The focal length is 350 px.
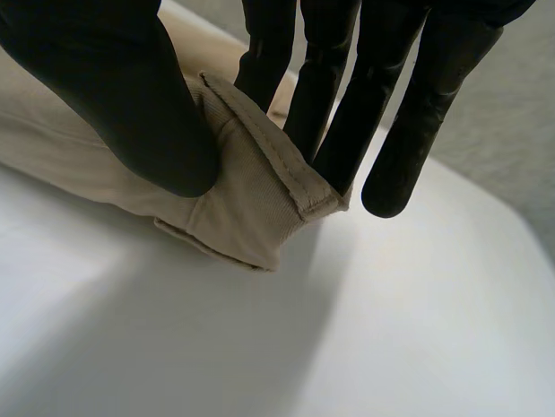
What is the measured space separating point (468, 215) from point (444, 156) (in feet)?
0.659

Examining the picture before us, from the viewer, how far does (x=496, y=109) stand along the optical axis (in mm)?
545

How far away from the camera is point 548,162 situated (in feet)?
1.804

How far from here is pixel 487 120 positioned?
1.820 feet

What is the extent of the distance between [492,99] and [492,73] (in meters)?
0.040

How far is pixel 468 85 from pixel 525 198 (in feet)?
0.697

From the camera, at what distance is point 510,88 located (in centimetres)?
52.7

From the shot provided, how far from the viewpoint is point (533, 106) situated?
1.729ft

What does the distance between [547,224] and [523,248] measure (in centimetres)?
21.7

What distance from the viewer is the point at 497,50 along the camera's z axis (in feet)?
1.687

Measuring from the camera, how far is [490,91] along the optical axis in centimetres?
53.7

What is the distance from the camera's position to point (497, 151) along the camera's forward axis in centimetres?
56.8

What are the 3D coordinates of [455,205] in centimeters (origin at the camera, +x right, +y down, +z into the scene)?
(22.4, -0.3, 44.1)

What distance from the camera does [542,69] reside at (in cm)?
50.6

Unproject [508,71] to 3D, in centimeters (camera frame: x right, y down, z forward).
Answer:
(34.4, -20.4, 52.0)

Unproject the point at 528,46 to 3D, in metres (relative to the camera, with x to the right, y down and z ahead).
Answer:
(0.359, -0.232, 0.500)
